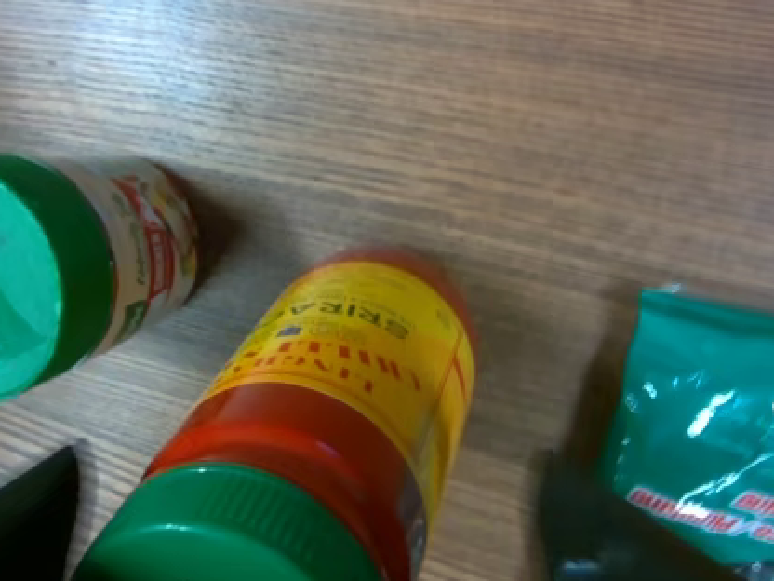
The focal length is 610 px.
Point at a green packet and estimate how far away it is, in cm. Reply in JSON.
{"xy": [758, 436], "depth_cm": 17.5}
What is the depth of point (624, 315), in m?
0.193
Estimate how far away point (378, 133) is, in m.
0.204
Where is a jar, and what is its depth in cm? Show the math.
Pixel: (26, 256)
Endpoints: (26, 159), (26, 388)
Size in the image = 388 - 159 = 229 px
Physical size: about 6.0 cm
Distance = focal length * physical size / size in the image = 610 * 6.0 / 229 = 16.0 cm
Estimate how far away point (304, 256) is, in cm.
21.8
